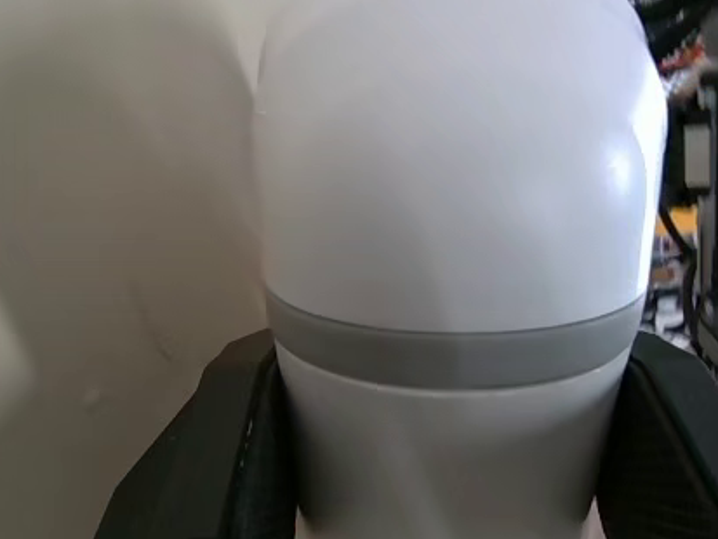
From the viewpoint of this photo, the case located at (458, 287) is 6.3 cm away.
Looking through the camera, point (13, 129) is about 8.0 cm away.
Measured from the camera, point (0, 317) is 7.5 cm away.
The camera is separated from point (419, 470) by 7.1 cm.
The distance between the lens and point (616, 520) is 7.9 cm.
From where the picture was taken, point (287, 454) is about 8.1 cm away.
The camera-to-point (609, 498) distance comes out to 8.1 cm.
